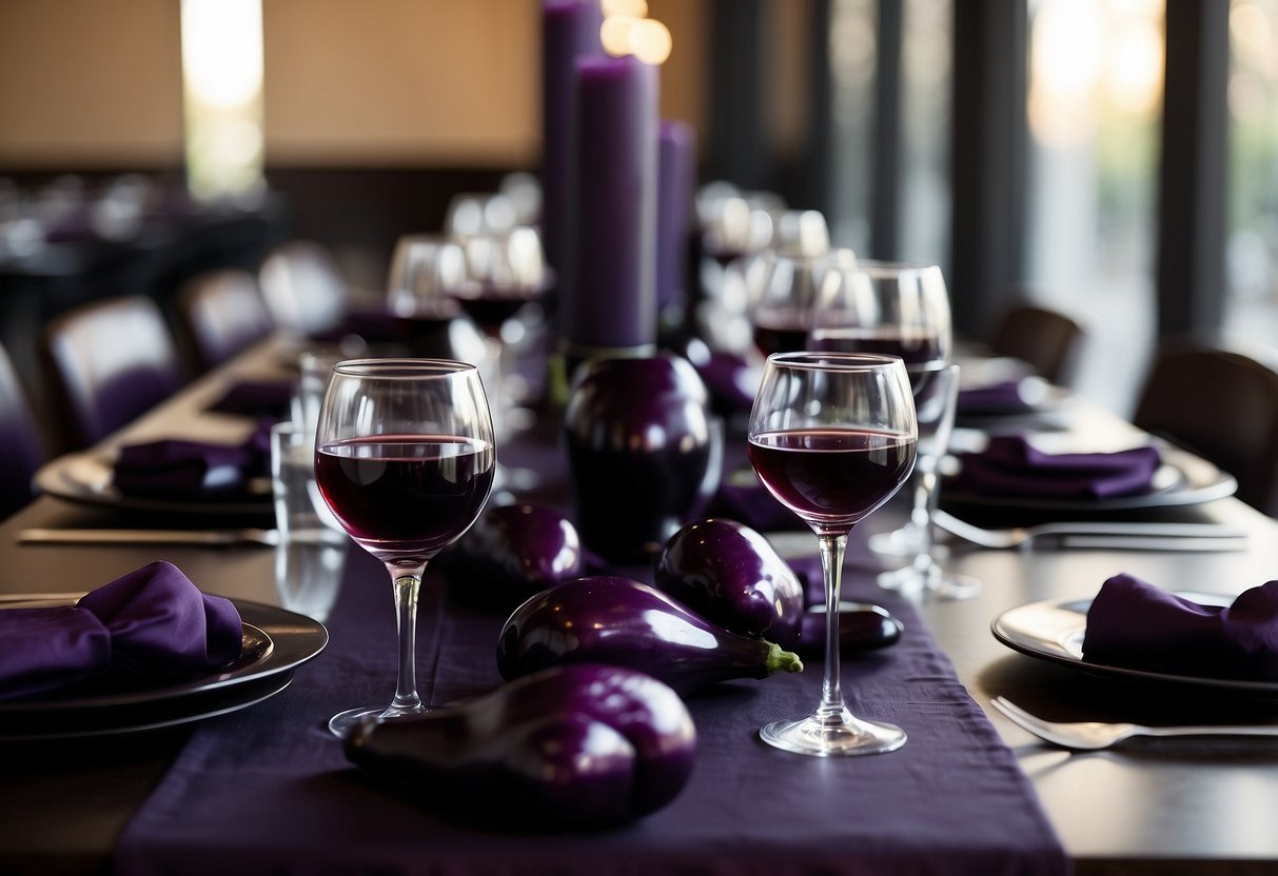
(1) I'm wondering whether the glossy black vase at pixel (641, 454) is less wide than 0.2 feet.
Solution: no
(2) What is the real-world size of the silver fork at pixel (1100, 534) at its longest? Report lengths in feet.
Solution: 0.7 feet
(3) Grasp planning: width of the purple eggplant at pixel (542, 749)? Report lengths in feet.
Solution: 0.2 feet
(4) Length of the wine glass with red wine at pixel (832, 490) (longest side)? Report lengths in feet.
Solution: 0.7 feet
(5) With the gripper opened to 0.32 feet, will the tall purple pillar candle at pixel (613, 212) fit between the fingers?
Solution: yes
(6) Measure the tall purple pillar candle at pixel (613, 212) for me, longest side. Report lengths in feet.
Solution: 0.7 feet
